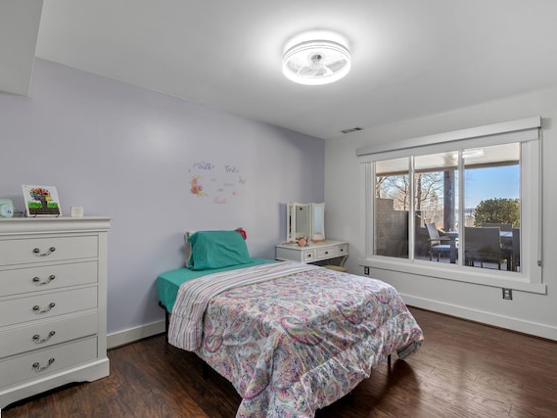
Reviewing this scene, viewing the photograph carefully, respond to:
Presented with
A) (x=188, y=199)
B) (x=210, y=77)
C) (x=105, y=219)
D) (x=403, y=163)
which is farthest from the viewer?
(x=403, y=163)

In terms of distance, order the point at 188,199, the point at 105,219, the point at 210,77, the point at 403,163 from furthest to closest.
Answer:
the point at 403,163 > the point at 188,199 > the point at 210,77 > the point at 105,219

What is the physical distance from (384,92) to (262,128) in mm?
1579

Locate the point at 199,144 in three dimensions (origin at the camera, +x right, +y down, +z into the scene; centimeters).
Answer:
(-84, -69, 315)

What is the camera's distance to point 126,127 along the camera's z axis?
267 cm

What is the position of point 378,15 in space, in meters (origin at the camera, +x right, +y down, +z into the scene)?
(0.59, -1.14, 1.71)

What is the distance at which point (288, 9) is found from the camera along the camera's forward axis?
1.68m

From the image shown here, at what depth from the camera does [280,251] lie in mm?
3841

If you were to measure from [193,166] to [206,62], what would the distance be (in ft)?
3.67

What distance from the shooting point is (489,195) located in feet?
10.3

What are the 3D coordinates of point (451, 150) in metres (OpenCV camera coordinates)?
(1.99, -0.68, 3.32)

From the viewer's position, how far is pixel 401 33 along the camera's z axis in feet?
6.14

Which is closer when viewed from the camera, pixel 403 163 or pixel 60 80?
pixel 60 80

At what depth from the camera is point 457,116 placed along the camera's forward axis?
3.26 metres

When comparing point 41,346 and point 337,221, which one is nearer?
point 41,346

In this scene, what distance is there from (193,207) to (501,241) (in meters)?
3.32

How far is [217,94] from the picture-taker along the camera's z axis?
292 cm

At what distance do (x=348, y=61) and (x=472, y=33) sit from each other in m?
0.79

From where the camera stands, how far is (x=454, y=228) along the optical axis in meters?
3.40

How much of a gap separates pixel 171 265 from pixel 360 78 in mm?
2499

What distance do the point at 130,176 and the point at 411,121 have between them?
326 centimetres

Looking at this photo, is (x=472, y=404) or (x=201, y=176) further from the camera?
(x=201, y=176)

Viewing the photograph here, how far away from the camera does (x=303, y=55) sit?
201 cm
